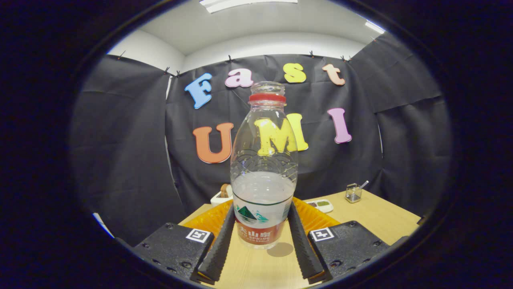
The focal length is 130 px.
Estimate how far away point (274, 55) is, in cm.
95.2
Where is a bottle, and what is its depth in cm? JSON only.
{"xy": [264, 151], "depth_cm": 9.4}
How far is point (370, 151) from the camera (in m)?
0.810
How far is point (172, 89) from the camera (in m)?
0.952
